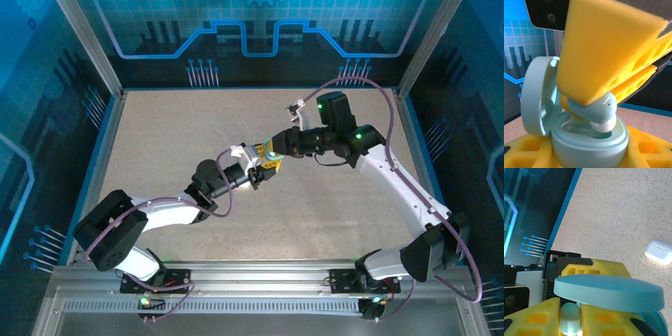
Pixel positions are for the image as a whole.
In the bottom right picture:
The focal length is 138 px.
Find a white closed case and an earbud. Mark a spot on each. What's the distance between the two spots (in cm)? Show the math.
White closed case: at (660, 251), depth ≈ 29.3 cm
Earbud: at (570, 318), depth ≈ 8.2 cm
Difference across the image ≈ 20.3 cm
Depth difference = 29.3 − 8.2 = 21.1 cm
Total distance = √(difference across the image² + depth difference²) = √(20.3² + 21.1²) = 29.3 cm
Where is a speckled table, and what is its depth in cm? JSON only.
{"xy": [623, 210], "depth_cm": 41.2}
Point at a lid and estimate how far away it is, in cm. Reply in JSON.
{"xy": [608, 292], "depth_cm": 5.7}
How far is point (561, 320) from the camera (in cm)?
8.3
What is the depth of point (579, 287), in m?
0.06
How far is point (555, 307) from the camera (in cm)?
7.4
